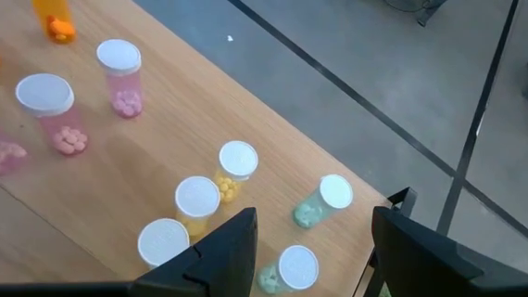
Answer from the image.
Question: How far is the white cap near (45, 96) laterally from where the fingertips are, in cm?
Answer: Should be 15.5 cm to the left.

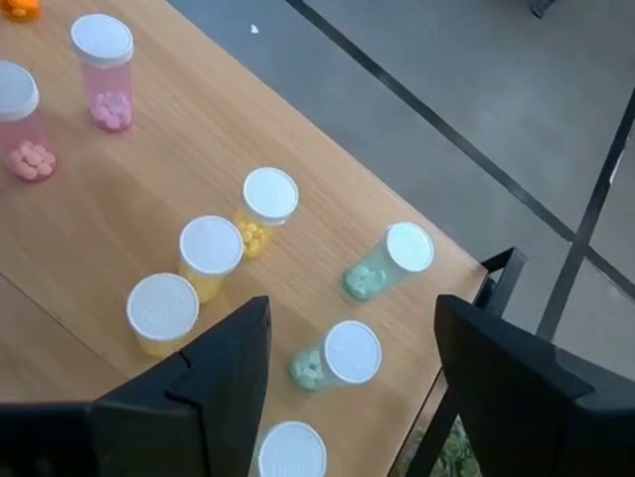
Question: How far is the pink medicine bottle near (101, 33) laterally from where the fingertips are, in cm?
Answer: Should be 11.3 cm to the left.

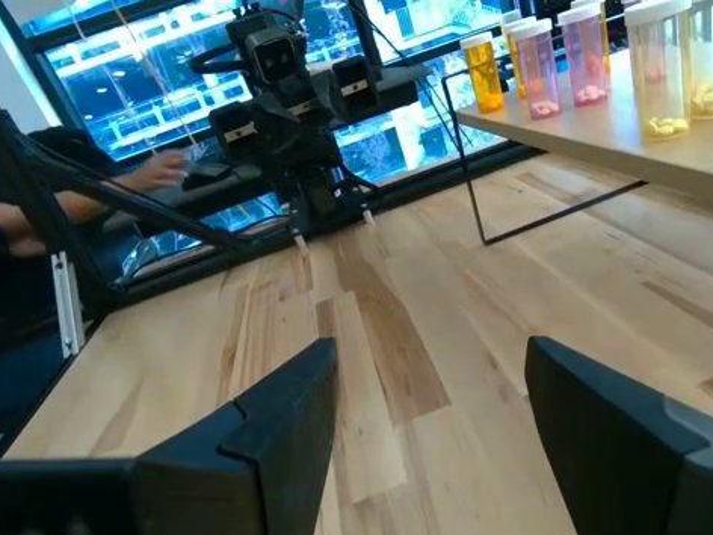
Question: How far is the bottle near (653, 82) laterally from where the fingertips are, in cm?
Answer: Should be 11.3 cm to the right.

